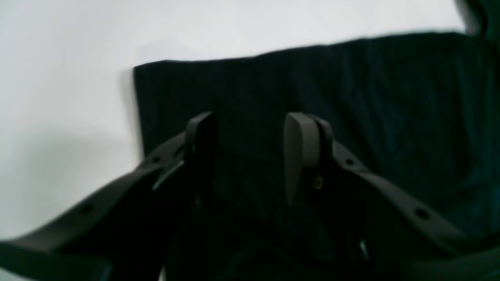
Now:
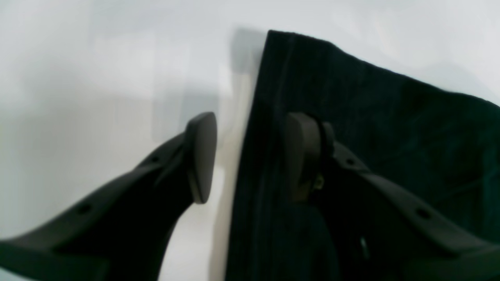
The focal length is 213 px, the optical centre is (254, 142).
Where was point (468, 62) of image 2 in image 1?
[277, 32]
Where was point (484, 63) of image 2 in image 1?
[289, 27]
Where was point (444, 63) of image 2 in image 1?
[260, 40]
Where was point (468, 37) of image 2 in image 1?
[273, 17]
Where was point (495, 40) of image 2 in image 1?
[293, 10]
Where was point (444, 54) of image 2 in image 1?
[258, 34]
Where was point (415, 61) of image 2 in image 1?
[240, 47]
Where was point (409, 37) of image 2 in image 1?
[232, 34]
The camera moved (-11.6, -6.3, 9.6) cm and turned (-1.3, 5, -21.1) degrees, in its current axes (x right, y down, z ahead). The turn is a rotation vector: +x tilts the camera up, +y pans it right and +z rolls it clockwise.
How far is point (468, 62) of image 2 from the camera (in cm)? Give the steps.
Same point in image 1: (277, 32)
Lens distortion: too large to triangulate
Depth by eye ≈ 16.5 cm
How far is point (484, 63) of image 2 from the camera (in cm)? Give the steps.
Same point in image 1: (289, 27)
Lens distortion: too large to triangulate
Depth by eye ≈ 16.7 cm
